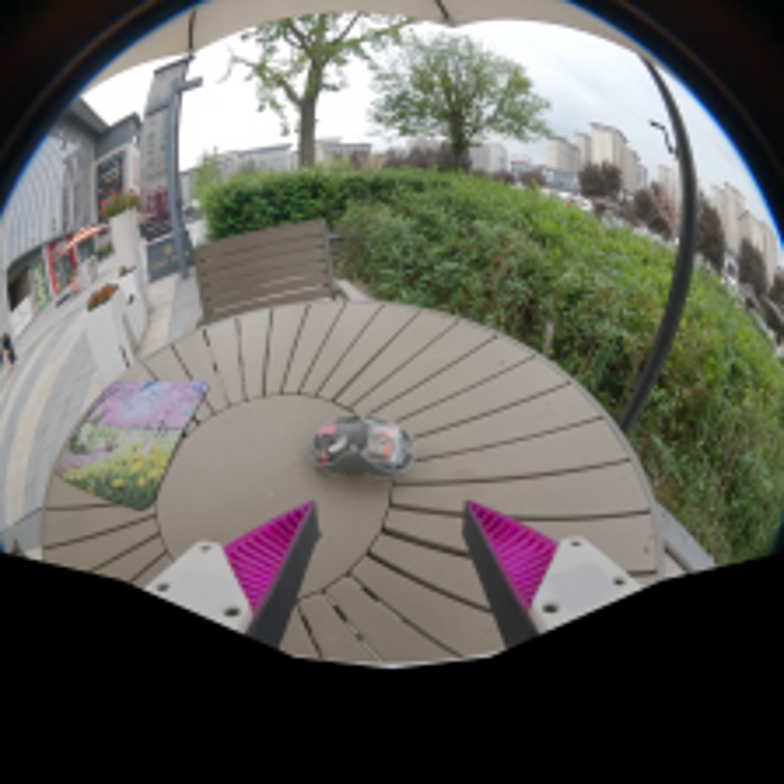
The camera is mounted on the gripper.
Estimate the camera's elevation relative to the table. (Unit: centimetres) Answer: Approximately 23.9 centimetres.
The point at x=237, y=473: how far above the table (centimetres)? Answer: Approximately 0.0 centimetres.
